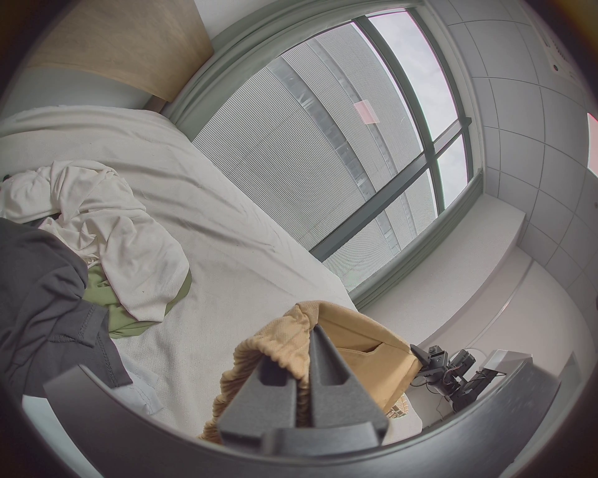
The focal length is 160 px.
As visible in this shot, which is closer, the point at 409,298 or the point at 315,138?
the point at 315,138

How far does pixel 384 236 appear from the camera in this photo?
155.1cm

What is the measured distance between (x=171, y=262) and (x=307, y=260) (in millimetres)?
921

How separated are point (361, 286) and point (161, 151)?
199.4 cm

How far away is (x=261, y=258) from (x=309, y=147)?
0.90 meters

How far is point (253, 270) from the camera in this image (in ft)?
1.53

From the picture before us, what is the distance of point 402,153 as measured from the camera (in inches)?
49.62

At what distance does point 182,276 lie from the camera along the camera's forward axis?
22.9 cm

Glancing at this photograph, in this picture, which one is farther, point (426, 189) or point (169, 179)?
point (426, 189)

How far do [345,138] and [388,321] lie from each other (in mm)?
1987

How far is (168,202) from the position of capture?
0.33 meters

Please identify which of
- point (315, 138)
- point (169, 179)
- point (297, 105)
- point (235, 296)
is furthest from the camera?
point (315, 138)

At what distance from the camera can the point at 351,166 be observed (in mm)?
1215

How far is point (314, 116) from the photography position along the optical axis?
0.95 meters

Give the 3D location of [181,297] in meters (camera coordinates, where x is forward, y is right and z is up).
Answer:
(0.223, -0.195, -0.096)

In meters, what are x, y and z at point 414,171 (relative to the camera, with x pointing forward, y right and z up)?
(1.269, 1.109, 0.646)

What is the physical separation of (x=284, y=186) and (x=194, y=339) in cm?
110.5

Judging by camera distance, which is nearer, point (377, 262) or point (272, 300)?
point (272, 300)

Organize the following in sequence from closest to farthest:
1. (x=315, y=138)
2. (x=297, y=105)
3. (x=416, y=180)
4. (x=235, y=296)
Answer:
(x=235, y=296), (x=297, y=105), (x=315, y=138), (x=416, y=180)

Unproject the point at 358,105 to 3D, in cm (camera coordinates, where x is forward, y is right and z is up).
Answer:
(96.1, 45.1, 100.9)

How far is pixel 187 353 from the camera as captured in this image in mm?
169

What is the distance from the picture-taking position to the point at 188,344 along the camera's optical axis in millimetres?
179

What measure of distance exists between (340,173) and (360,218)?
1.464 ft
